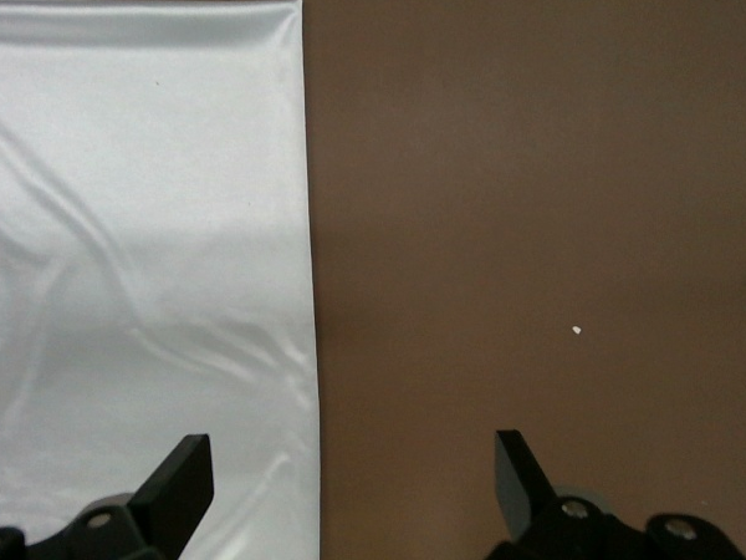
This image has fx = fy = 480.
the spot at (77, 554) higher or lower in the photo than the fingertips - lower
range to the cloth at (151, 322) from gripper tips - 44 cm
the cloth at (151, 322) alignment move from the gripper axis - 24 cm to the left / 5 cm down
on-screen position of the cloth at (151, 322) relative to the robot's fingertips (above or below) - above
